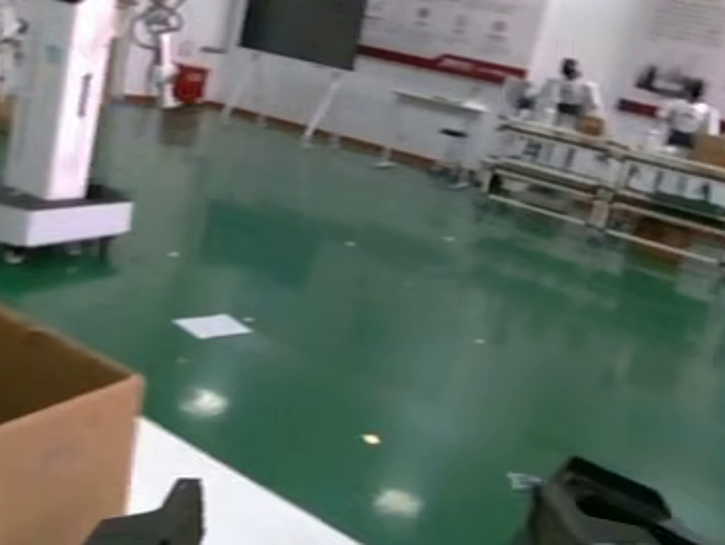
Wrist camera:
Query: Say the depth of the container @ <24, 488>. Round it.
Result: 44 cm
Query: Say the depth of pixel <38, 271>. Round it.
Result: 315 cm
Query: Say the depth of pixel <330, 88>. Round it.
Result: 738 cm
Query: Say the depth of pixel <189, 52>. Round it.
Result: 782 cm
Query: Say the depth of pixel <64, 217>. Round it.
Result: 317 cm
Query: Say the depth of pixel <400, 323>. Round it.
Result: 351 cm
